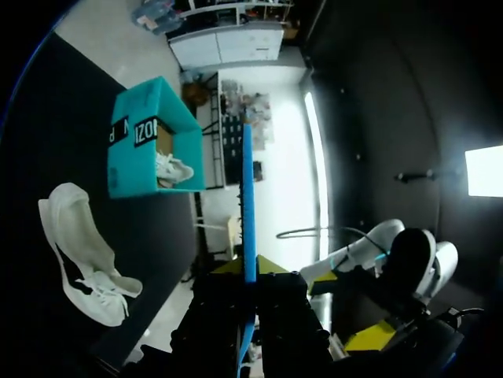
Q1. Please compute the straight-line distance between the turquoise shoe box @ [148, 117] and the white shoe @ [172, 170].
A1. Roughly 22.9 centimeters.

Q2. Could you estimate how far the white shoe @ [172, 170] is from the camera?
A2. Roughly 49.0 centimeters.

